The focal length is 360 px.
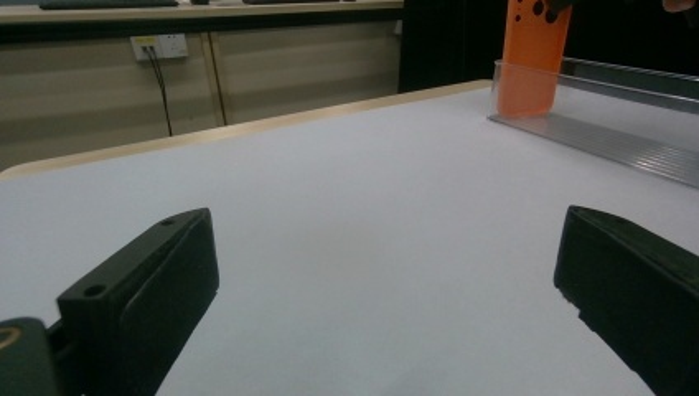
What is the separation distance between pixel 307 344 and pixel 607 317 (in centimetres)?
14.0

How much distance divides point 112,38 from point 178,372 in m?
1.317

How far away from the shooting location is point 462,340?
185 millimetres

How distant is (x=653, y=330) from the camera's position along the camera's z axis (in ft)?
0.218

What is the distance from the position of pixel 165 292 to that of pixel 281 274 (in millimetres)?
158

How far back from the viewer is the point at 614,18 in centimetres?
101.8

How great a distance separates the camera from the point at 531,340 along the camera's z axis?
0.604 ft

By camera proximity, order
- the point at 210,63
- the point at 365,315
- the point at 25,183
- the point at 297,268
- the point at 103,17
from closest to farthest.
1. the point at 365,315
2. the point at 297,268
3. the point at 25,183
4. the point at 103,17
5. the point at 210,63

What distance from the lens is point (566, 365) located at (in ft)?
0.565

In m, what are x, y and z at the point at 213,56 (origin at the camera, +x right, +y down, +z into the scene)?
(-0.529, -0.547, 1.378)

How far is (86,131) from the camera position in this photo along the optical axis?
1231mm

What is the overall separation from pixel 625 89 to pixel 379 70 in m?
1.602

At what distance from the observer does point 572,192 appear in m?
0.313

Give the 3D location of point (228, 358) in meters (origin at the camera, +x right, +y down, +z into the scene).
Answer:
(-0.060, 0.079, 0.176)

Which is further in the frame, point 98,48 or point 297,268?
point 98,48

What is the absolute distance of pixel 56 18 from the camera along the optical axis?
3.427ft

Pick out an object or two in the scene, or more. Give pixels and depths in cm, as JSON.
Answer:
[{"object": "case", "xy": [534, 56], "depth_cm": 44.8}, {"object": "tray", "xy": [610, 137], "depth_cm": 41.7}]

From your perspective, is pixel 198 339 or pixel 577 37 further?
pixel 577 37
